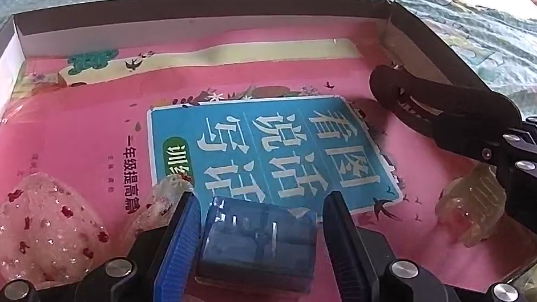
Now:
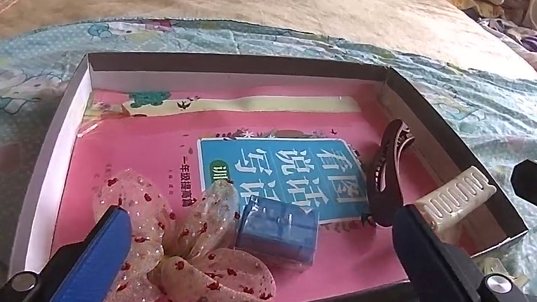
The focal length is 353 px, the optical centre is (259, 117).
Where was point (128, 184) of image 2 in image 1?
[37, 196]
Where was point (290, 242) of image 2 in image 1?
[275, 270]
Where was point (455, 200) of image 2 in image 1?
hidden
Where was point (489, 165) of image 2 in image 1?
hidden
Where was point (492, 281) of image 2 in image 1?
on the gripper
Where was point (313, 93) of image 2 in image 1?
[300, 36]
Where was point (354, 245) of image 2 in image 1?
hidden
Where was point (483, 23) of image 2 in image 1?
out of view
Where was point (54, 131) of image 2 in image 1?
out of view
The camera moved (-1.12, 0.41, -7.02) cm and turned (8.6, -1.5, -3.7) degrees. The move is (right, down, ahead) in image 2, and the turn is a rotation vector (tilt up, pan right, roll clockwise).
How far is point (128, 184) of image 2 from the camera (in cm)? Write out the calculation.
Same point in image 1: (37, 196)
Lens distortion: too large to triangulate
Depth ≈ 17.6 cm
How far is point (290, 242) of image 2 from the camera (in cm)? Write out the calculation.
Same point in image 1: (275, 270)
Lens distortion: too large to triangulate
Depth ≈ 17.4 cm
